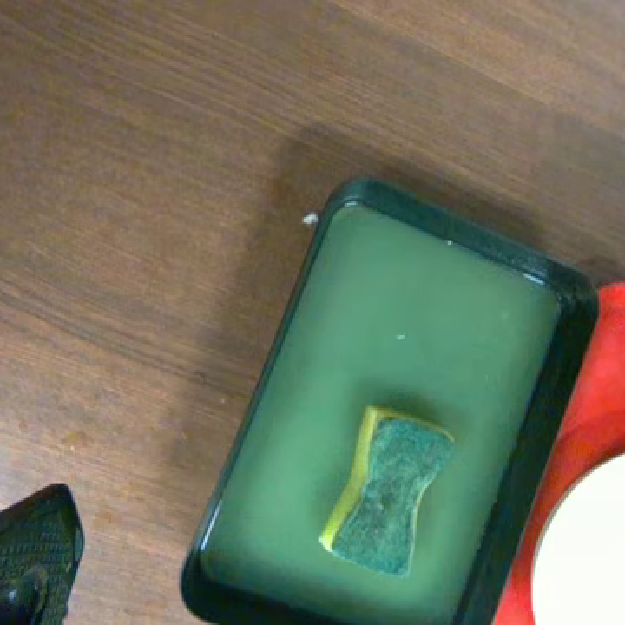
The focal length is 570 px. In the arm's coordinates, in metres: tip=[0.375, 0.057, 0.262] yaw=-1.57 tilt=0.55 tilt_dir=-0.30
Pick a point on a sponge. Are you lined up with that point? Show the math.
Sponge: at (403, 448)
Where the gripper would land: (284, 392)
Gap right in the image: about 0.071 m
Gap up in the image: about -0.033 m
Image right, in the arm's axes = (cos(yaw), sin(yaw)) = (cos(-1.57), sin(-1.57)) = (0.001, -1.000)
Image up, in the arm's axes = (-sin(yaw), cos(yaw)) = (1.000, 0.001)
Move = gap right * image right + gap up * image up = 0.071 * (0.001, -1.000) + (-0.033) * (1.000, 0.001) = (-0.033, -0.071) m
Goal = tip + move = (0.375, 0.057) + (-0.033, -0.071) = (0.342, -0.014) m
Distance to move = sqrt((-0.033)^2 + (-0.071)^2) = 0.078 m
Lined up (within 0.02 m)? 0.078 >= 0.02, so no
